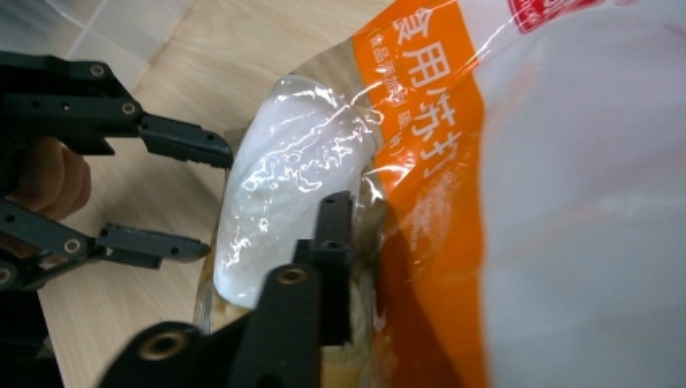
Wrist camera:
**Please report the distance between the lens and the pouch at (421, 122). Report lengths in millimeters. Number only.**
94

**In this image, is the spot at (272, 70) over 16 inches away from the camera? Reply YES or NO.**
NO

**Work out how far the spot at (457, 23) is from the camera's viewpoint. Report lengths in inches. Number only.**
4.5

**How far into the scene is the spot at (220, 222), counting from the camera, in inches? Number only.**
5.3

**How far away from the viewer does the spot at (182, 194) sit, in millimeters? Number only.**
219

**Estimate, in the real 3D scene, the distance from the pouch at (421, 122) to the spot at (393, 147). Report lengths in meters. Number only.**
0.010

